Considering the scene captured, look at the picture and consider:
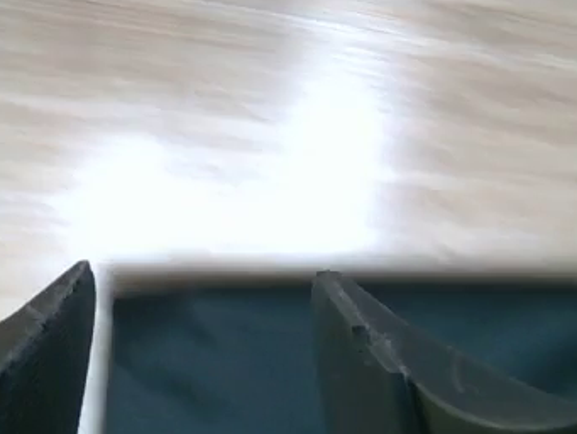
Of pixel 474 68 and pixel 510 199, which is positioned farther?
pixel 510 199

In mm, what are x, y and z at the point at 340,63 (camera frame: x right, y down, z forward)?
(16, -48, 210)

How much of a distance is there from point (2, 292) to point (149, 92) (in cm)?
8.6

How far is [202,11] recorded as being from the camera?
0.630ft

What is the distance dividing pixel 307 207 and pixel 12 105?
4.01 inches

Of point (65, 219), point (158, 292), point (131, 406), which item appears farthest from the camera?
point (131, 406)

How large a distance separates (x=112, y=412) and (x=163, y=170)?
0.102 m

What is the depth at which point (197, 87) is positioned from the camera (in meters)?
0.202

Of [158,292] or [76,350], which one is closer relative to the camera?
[76,350]

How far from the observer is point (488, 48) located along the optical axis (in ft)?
0.723

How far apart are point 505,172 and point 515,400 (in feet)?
0.591

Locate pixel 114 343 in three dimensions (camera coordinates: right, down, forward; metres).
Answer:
(-0.063, 0.045, 0.236)

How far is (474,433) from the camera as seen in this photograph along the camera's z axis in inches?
2.51

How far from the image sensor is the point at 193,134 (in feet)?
0.685

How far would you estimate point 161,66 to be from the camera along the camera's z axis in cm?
19.6

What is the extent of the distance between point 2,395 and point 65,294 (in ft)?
0.136

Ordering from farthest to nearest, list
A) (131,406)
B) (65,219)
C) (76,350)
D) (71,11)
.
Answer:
(131,406), (65,219), (71,11), (76,350)

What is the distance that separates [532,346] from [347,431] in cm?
18.6

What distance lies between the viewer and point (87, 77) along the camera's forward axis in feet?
0.630

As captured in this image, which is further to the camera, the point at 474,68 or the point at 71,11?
the point at 474,68

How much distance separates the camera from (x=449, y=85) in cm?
22.3

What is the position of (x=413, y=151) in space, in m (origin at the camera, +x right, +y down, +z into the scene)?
(0.042, -0.022, 0.231)

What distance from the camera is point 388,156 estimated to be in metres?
0.230
